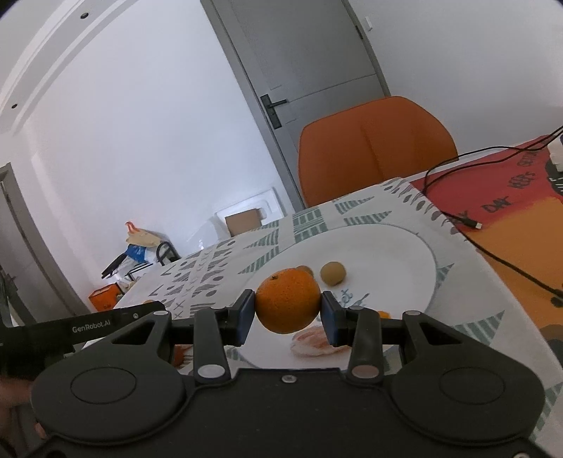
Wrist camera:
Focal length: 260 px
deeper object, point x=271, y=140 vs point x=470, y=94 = Point x=271, y=140.
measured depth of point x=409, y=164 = 69.4 cm.
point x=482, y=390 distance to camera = 4.0 cm.
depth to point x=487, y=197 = 30.8 cm.
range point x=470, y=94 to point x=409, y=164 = 44.0 cm.
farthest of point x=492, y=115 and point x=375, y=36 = Point x=375, y=36.
